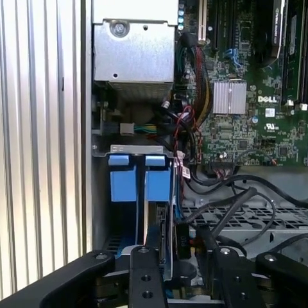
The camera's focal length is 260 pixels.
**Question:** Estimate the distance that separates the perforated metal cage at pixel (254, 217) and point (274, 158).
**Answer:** 0.092m

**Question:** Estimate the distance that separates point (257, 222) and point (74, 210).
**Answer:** 0.253m

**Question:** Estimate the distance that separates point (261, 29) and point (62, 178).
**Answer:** 0.328m

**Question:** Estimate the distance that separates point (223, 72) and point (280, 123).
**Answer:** 0.106m

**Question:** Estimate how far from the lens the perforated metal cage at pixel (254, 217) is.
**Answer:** 0.319m

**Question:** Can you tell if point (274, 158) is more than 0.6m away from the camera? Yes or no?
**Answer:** no

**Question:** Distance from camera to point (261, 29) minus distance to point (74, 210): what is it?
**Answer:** -0.070m

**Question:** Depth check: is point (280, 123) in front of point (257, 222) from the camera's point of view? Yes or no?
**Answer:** no

